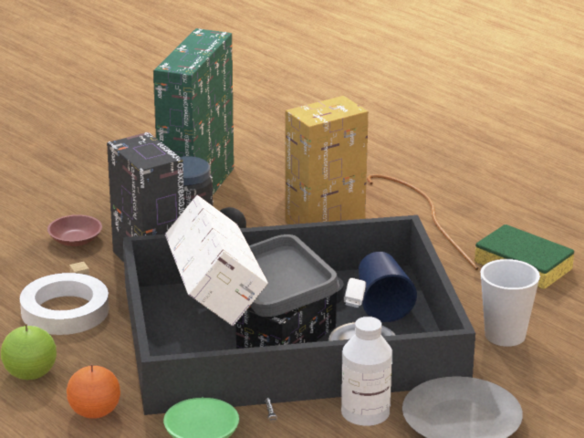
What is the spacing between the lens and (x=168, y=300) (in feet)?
7.00

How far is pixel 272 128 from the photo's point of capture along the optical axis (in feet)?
8.54

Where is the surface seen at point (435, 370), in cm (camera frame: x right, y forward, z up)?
(17.3, 195.0, -18.2)

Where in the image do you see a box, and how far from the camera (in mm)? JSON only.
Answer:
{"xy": [326, 161], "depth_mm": 2240}

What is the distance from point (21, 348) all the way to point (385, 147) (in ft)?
2.67

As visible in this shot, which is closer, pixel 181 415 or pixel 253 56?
pixel 181 415

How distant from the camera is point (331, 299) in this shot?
204.7 cm

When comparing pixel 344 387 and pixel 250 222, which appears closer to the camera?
pixel 344 387

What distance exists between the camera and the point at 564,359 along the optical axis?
6.623 ft

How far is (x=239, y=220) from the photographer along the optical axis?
2.25 metres

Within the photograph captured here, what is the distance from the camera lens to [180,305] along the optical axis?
2.12 metres

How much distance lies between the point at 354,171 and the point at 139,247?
339mm

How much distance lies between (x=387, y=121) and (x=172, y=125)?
476 mm

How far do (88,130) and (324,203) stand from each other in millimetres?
506

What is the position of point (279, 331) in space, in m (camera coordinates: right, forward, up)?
(-0.015, 1.971, -0.138)

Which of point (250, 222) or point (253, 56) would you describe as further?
point (253, 56)

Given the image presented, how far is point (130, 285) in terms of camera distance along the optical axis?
2028 mm

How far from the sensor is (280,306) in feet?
6.45
